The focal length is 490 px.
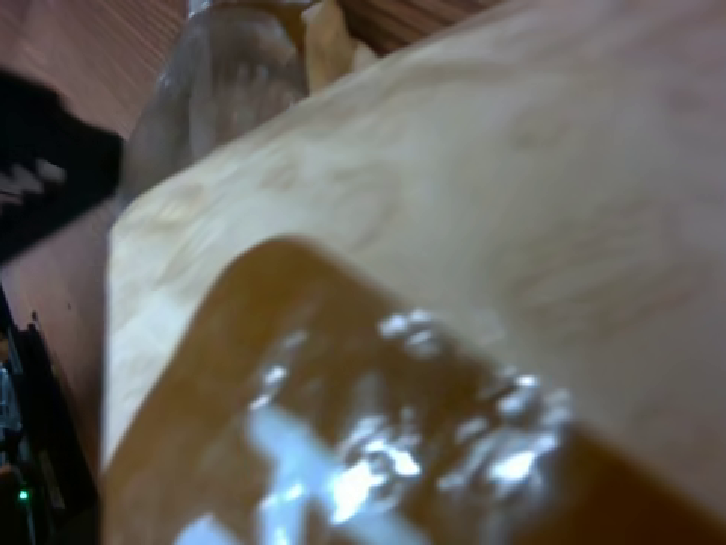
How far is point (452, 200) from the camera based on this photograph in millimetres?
102

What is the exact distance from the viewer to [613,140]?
0.085 m

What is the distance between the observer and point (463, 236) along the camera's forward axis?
0.329 feet

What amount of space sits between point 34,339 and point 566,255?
1.392 feet

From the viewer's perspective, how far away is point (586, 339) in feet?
0.285

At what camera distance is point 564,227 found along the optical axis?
0.291ft

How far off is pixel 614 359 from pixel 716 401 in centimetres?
1.4

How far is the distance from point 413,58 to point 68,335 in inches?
12.58

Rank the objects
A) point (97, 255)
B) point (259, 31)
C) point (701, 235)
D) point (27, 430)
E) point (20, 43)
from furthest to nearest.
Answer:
point (20, 43), point (27, 430), point (97, 255), point (259, 31), point (701, 235)

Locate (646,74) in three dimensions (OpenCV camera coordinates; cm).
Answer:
(4.6, -3.2, 8.3)

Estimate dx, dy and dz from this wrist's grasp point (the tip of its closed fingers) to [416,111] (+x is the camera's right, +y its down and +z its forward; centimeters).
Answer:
(1.9, -7.1, 1.6)

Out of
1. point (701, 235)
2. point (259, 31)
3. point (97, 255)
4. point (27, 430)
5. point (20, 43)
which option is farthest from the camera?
point (20, 43)

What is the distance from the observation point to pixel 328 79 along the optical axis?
128 millimetres

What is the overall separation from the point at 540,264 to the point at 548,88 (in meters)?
0.033

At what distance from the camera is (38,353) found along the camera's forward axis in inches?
14.55

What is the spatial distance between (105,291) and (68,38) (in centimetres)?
16.1

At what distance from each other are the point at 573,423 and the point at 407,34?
9.2 cm

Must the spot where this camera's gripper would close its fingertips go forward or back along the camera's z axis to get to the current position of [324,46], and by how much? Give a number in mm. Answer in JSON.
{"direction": "forward", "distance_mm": 33}

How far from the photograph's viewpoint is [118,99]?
242 mm

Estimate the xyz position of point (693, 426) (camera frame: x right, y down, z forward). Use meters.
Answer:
(0.050, 0.024, 0.078)

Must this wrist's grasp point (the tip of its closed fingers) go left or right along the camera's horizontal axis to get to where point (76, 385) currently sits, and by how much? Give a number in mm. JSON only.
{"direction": "left", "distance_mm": 191}

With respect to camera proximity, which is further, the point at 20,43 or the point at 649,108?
the point at 20,43

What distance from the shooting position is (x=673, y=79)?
0.081 m

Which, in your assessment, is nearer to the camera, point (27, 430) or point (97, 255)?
point (97, 255)

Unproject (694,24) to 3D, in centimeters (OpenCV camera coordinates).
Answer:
(5.1, -3.8, 7.9)

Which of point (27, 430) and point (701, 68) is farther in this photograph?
point (27, 430)

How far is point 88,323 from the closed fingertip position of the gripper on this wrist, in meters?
0.263
